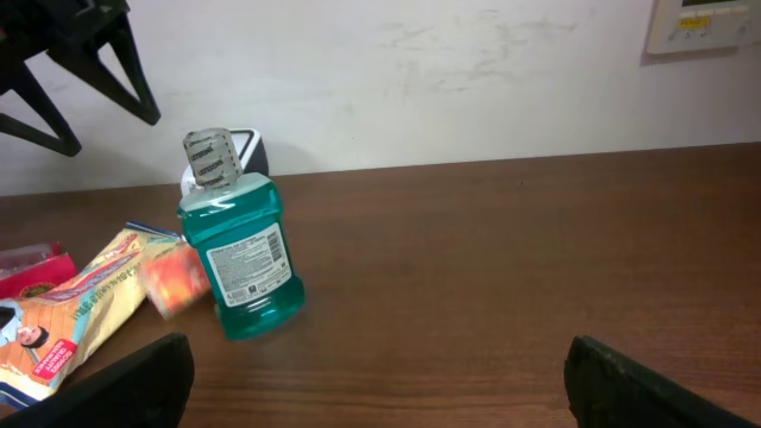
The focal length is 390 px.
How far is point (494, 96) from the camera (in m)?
0.57
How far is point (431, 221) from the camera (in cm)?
47.3
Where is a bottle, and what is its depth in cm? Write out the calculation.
Position in the image: (231, 213)
Opposite edges: (191, 244), (281, 215)
Size in the image = √((281 - 191)² + (244 - 215)²) = 95 px
Actual size ≈ 6.8 cm
Distance from the camera = focal length · actual size / size in the image = 390 · 6.8 / 95 = 27.9 cm
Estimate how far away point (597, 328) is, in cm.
30.5
